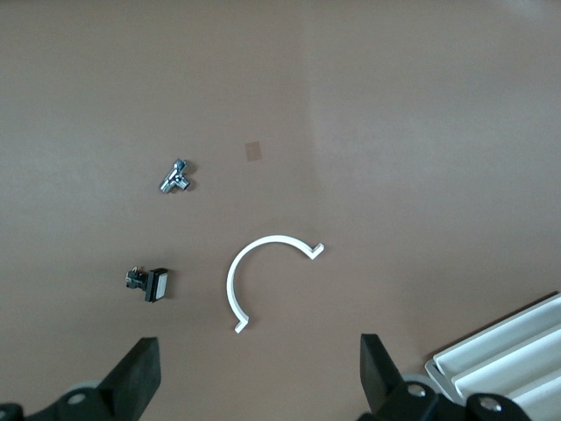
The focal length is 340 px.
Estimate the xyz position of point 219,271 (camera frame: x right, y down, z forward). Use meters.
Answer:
(-0.106, 0.095, 0.567)

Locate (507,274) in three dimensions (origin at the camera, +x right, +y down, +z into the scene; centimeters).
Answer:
(37.7, 10.1, 56.7)

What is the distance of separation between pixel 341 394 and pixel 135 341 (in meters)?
0.362

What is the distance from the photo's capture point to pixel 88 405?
0.327 ft

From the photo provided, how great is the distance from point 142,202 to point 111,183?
0.195 feet

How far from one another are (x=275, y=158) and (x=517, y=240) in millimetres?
428

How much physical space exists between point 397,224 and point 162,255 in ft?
1.295

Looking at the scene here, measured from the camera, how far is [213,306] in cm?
57.0

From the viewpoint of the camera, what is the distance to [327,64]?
55.2cm

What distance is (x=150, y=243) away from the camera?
22.25 inches

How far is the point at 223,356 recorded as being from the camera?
0.574 metres

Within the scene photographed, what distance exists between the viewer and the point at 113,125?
0.556 m

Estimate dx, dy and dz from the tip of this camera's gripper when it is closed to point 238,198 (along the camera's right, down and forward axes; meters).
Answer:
(-0.063, -0.088, 0.397)

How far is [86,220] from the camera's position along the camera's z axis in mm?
563

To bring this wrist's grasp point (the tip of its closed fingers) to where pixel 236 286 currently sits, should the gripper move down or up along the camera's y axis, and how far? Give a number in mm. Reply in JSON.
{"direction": "down", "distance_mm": 58}

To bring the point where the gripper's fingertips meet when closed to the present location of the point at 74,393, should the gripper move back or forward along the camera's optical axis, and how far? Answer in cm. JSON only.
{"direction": "back", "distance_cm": 5.9}

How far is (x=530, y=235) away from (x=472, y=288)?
131 millimetres

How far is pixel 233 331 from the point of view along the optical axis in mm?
572

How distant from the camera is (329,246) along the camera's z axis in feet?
1.854

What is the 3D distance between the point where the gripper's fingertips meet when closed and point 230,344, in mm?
445

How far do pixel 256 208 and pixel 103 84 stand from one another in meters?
0.322

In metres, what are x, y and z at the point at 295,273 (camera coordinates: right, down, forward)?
(0.021, 0.098, 0.567)
